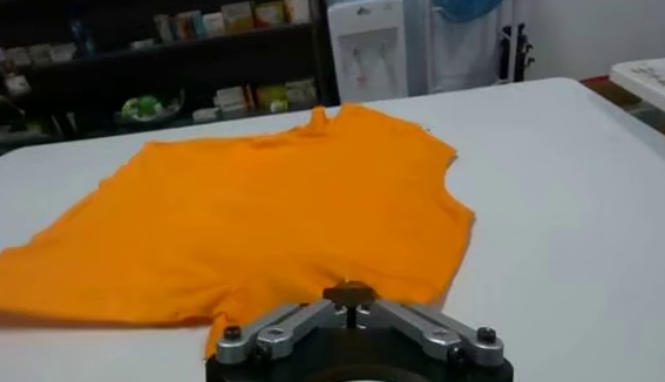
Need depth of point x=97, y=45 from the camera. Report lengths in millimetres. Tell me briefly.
2083 millimetres, roughly.
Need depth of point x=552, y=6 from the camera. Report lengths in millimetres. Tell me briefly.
1785 millimetres, roughly.
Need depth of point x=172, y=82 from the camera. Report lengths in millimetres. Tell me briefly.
2122 millimetres, roughly.
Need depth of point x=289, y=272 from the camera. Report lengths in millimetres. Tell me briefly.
349 millimetres, roughly.
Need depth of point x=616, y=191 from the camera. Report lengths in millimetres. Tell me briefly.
393 millimetres, roughly.
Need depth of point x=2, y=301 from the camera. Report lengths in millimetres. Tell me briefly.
360 millimetres, roughly.
